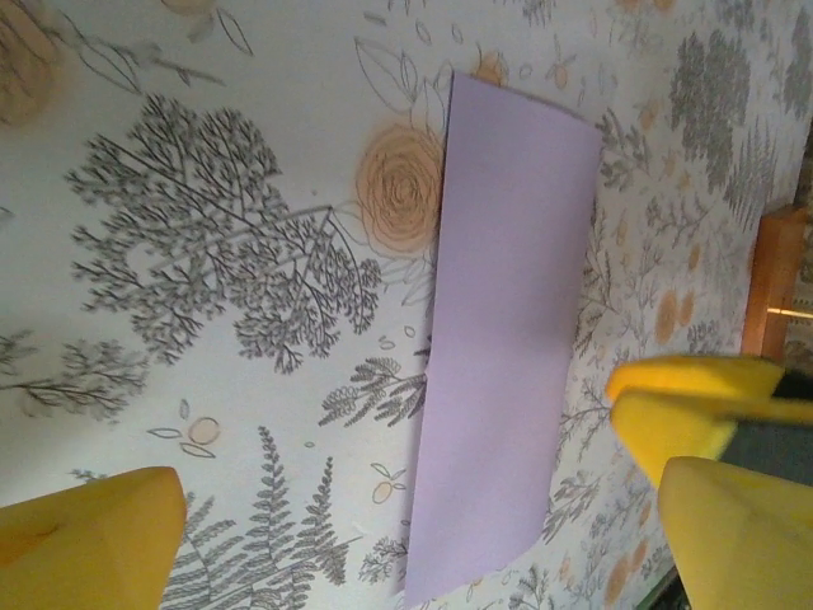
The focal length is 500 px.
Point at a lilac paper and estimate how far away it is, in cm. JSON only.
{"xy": [521, 158], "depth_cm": 19.5}
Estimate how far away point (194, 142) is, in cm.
11.1
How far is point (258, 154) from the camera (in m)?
0.122
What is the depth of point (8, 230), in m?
0.091
